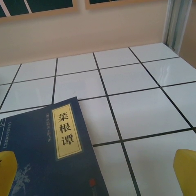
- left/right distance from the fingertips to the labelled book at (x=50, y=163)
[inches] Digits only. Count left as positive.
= 2.0
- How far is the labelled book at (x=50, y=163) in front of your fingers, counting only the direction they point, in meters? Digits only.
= 0.069
